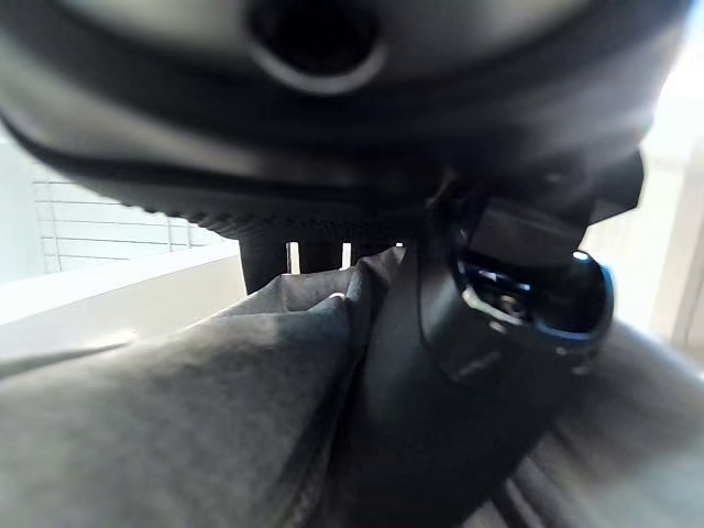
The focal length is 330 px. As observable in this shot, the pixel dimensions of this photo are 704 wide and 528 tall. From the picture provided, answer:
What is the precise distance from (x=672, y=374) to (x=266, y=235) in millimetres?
98

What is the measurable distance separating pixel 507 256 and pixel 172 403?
2.86 inches

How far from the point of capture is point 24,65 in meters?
0.04

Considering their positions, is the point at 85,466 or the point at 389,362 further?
the point at 389,362

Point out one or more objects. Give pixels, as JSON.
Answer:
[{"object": "cloth", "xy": [165, 418]}]

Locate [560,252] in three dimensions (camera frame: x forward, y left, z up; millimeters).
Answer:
(70, -40, 5)

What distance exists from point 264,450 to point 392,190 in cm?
5.8

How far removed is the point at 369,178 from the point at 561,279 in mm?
47

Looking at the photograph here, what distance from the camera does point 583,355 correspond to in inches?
2.47

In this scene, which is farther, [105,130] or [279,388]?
[279,388]

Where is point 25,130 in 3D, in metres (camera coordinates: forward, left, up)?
(0.052, 0.054, 0.023)

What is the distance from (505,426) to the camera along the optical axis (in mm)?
72

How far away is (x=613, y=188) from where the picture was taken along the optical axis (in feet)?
0.22

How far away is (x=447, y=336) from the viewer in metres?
0.07

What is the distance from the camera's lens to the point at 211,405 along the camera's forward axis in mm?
67

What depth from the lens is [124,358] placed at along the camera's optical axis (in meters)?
0.07

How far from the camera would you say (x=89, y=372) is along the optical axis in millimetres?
62
